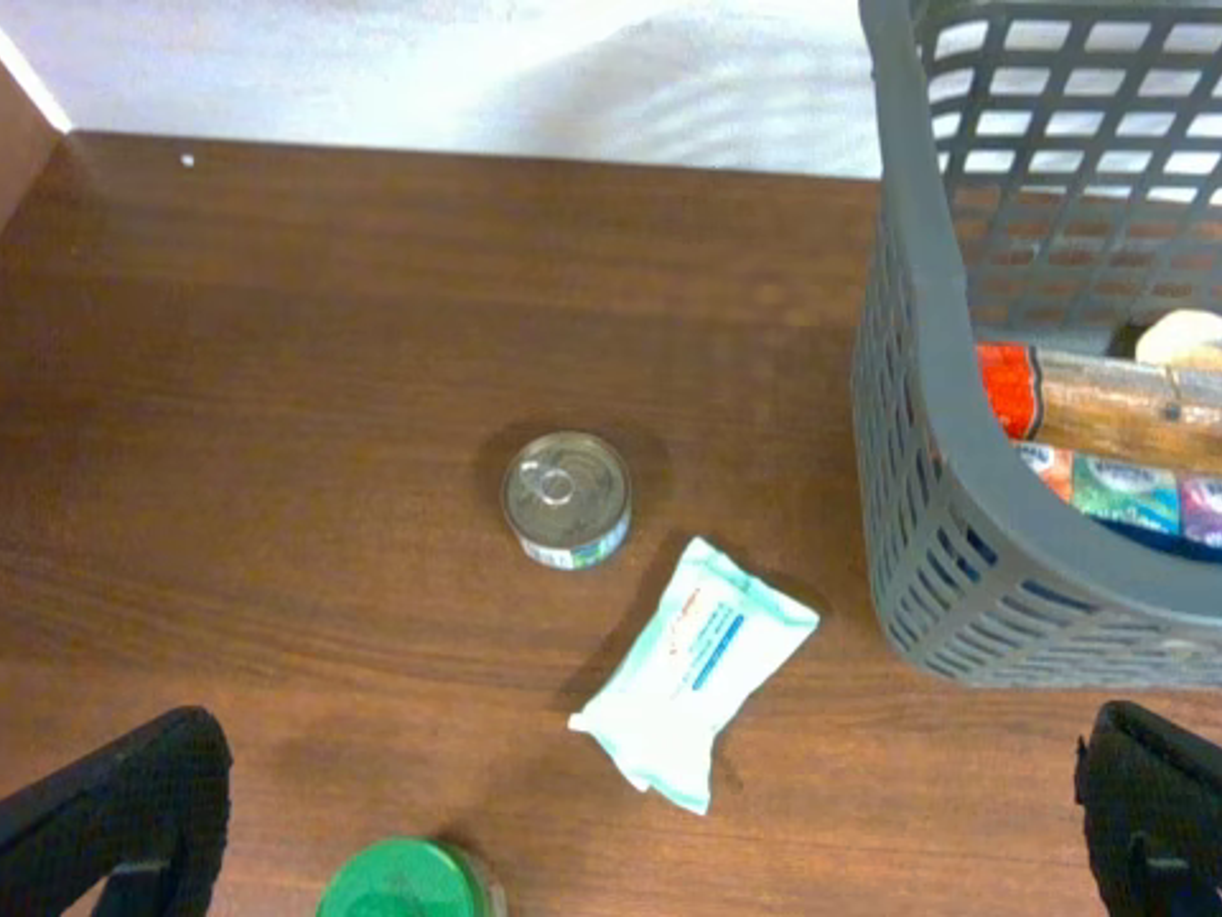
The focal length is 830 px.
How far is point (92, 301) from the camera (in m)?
0.583
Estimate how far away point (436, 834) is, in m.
0.426
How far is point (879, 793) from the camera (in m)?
0.438
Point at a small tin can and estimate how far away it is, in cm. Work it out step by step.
Pixel: (566, 487)
Edge pixels: (566, 431), (566, 569)
Span in the image = 569 - 431 = 138 px
True span: about 8.2 cm
Distance = focal length * true span / span in the image = 830 * 8.2 / 138 = 49.3 cm
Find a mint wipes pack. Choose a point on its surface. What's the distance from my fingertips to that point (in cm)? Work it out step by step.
Where the fingertips would meet: pixel (675, 752), depth: about 9.5 cm
Mint wipes pack: pixel (724, 632), depth: about 44.9 cm
Ahead = object depth - fingertip depth = 44.9 - 9.5 = 35.4 cm
Right of the fingertips: about 2.3 cm
Down from the fingertips: about 6.0 cm
Total distance = sqrt(ahead^2 + right^2 + down^2) = sqrt(35.4^2 + 2.3^2 + 6.0^2) = 36.0 cm
